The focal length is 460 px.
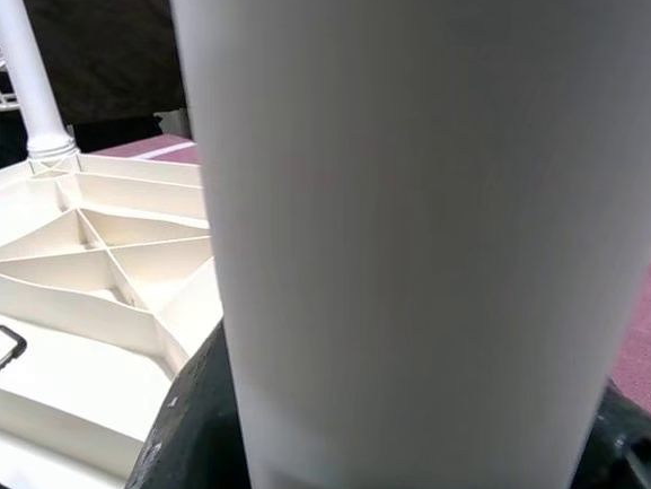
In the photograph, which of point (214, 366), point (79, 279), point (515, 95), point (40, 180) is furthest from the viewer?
point (40, 180)

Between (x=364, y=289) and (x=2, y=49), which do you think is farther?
(x=2, y=49)

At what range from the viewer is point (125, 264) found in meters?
0.32

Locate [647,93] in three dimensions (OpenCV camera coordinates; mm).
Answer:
(33, -15, 47)

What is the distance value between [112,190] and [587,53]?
47.3 centimetres

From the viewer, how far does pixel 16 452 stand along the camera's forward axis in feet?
0.69

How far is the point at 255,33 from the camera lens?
0.159 feet

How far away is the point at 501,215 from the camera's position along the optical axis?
51mm

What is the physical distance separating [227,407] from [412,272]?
32mm

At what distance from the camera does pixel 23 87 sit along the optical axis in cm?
51.5

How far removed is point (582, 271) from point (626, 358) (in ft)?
0.84

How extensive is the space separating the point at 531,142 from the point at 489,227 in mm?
10

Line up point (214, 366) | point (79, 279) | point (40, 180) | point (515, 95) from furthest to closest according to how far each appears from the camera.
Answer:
point (40, 180), point (79, 279), point (214, 366), point (515, 95)

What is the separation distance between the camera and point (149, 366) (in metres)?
0.26

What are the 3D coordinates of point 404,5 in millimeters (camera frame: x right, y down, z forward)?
(8, -23, 45)

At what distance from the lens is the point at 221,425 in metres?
0.06

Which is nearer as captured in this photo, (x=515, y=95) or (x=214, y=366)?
(x=515, y=95)

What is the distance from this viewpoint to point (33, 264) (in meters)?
0.30

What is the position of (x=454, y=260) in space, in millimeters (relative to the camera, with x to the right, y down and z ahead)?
(15, 2, 53)

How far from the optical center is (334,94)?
0.05m

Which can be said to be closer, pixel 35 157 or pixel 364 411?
pixel 364 411
